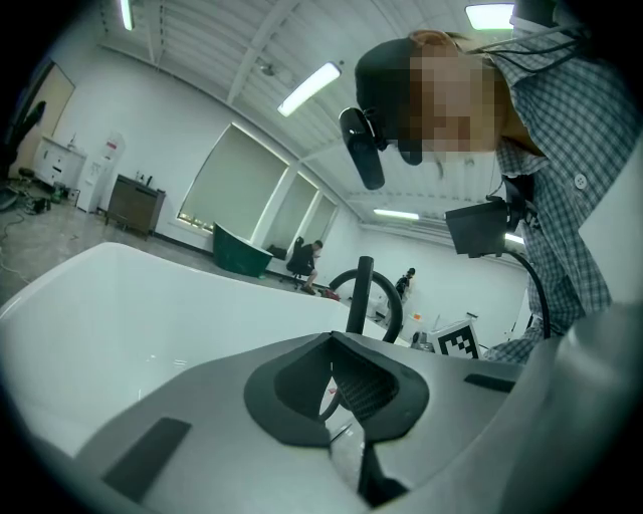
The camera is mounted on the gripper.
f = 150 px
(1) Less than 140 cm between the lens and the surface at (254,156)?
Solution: no
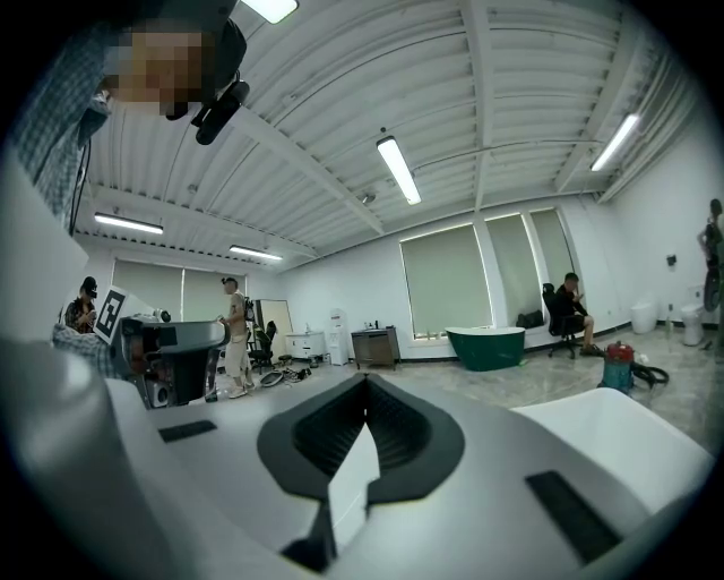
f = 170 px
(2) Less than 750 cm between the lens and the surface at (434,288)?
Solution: yes
